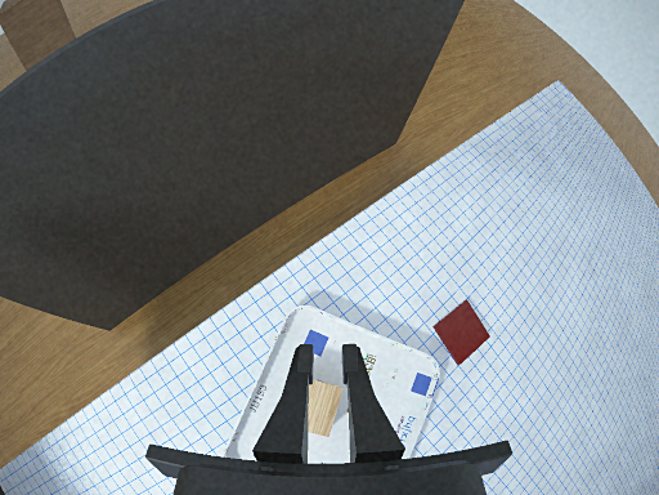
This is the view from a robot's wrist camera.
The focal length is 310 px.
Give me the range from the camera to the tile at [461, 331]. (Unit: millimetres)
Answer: 317
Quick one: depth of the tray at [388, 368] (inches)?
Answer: 11.7
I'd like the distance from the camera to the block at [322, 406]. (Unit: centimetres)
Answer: 25.2
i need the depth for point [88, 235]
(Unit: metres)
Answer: 0.521
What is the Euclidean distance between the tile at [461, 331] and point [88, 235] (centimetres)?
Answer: 69.0
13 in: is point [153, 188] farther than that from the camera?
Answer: Yes.
